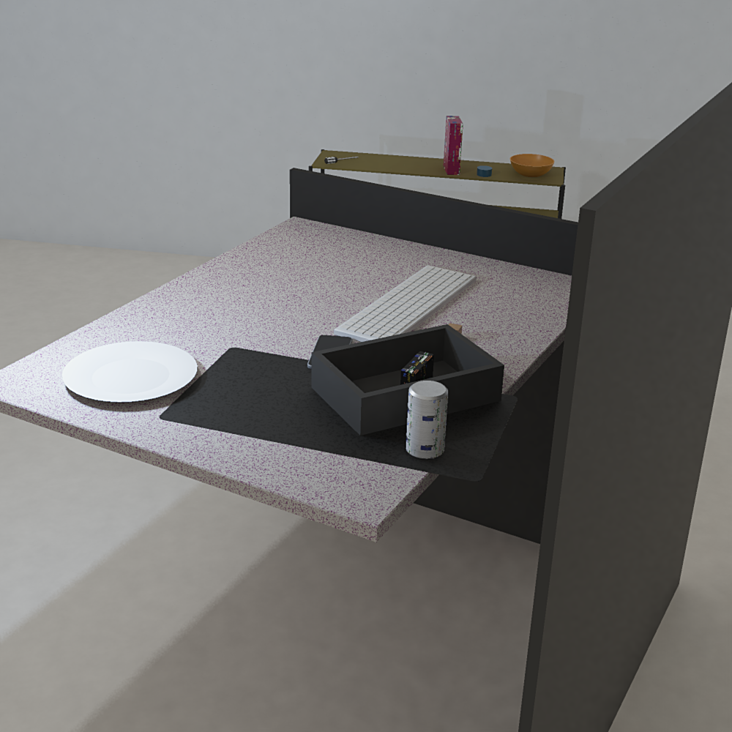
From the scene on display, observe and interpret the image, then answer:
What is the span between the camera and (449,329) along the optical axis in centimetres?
219.2

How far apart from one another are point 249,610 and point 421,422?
3.557ft

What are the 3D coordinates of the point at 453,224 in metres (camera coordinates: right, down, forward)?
(0.218, -0.352, 2.763)

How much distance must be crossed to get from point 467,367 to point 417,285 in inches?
17.36

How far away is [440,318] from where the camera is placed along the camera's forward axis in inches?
95.35

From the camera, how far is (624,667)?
2385 millimetres

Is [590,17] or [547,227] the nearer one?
[547,227]

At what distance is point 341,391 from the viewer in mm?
1997

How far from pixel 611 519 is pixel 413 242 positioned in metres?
1.16

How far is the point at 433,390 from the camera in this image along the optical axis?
186.0cm

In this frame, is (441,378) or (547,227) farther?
(547,227)

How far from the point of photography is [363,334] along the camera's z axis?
7.553ft

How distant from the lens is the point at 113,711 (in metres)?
2.42

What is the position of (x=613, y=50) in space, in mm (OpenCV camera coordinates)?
(931, -1188, 4187)

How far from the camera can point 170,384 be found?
2091 millimetres

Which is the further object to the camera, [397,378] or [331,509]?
[397,378]

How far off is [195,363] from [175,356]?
0.06m

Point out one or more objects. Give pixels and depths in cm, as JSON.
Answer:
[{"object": "plate", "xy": [129, 371], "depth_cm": 214.9}, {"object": "can", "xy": [427, 419], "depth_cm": 185.5}]
